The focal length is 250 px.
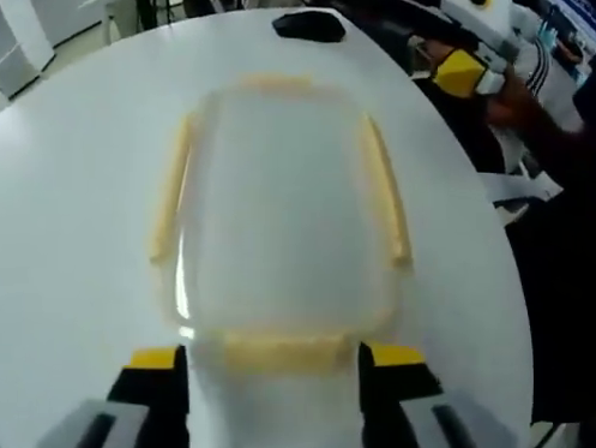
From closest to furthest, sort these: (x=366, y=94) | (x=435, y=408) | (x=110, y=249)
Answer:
(x=435, y=408) < (x=110, y=249) < (x=366, y=94)

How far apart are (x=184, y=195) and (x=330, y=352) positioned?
135mm

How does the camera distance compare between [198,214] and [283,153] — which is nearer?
[198,214]

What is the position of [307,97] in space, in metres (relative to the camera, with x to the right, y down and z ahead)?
(0.011, -0.113, 0.208)

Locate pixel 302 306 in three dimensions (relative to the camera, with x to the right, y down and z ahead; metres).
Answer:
(0.003, 0.046, 0.136)

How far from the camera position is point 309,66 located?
0.767 feet

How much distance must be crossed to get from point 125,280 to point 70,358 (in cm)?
7.8

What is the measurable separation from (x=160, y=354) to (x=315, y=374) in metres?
0.082

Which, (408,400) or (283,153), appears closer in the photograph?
(408,400)

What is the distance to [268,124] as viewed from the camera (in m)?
0.189

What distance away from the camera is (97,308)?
119 millimetres

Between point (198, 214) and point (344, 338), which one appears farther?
point (198, 214)

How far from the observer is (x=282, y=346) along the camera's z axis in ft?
0.413

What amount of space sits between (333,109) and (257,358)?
0.651ft

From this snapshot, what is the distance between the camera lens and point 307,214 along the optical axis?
159 mm

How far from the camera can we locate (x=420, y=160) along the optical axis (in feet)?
0.630

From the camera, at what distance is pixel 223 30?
269mm

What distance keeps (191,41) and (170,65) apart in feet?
0.224

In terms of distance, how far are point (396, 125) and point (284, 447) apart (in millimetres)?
257

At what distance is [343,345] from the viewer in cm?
12.9

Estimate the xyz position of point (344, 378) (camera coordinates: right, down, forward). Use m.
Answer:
(0.029, 0.086, 0.121)

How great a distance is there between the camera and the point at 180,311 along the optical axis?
0.415 ft

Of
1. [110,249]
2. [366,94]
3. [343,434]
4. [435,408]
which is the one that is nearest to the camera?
[435,408]
